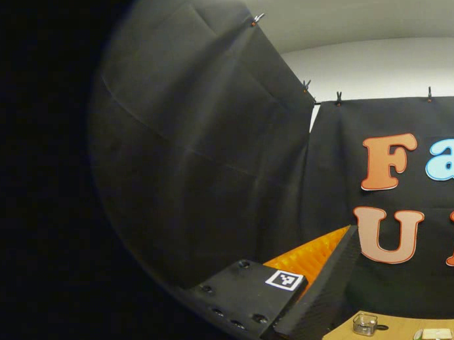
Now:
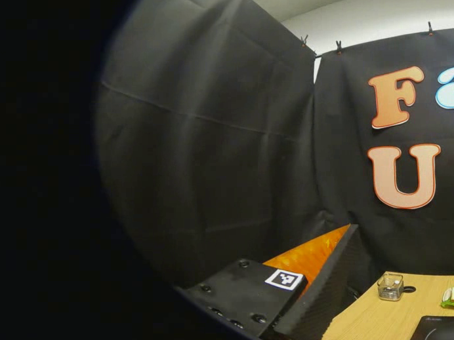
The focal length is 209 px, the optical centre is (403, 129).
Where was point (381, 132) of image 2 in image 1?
[369, 193]
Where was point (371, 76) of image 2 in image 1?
[366, 137]
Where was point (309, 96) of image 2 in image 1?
[304, 145]
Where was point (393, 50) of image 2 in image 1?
[391, 113]
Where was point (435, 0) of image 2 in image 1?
[439, 56]
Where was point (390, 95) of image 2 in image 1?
[382, 160]
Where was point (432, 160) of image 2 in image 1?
[415, 226]
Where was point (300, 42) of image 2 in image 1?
[302, 87]
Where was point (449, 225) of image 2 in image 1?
[424, 279]
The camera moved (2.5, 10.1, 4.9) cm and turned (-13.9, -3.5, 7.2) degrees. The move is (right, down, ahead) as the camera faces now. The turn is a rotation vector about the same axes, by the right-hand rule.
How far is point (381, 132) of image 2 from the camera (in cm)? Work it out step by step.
Same point in image 1: (369, 193)
Lens distortion: too large to triangulate
Depth ≈ 90.6 cm
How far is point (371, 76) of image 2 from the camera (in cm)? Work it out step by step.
Same point in image 1: (366, 137)
Lens distortion: too large to triangulate
Depth ≈ 98.5 cm
